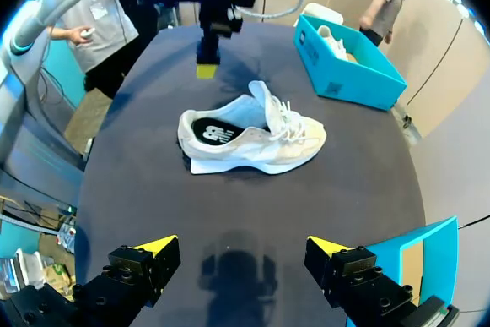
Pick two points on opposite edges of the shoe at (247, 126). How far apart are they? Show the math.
Physical span: about 15.0 cm
Edge pixels: (235, 99), (268, 173)
Apparent span = sqrt((268 - 235)^2 + (173 - 99)^2) = 81 px
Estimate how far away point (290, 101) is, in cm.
42.6
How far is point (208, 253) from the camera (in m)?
0.291
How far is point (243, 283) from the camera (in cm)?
27.3
